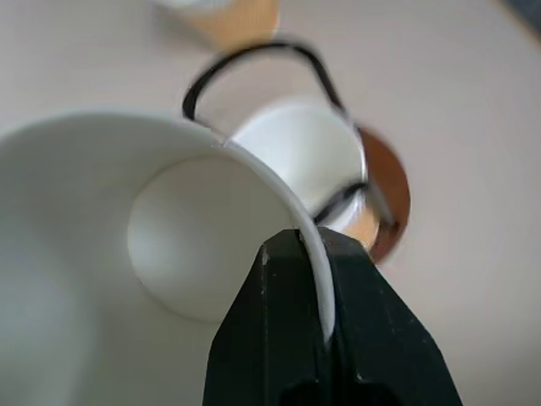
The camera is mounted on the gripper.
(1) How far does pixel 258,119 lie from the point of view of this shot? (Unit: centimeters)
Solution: 23.4 centimeters
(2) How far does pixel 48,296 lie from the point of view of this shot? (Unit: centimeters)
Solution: 11.0 centimeters
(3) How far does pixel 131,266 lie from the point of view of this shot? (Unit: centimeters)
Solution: 13.7 centimeters
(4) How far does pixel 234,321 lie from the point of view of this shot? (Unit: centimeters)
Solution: 6.5 centimeters
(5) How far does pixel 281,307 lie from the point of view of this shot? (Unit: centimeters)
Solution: 6.5 centimeters
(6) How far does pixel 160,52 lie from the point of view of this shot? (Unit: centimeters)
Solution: 36.8 centimeters
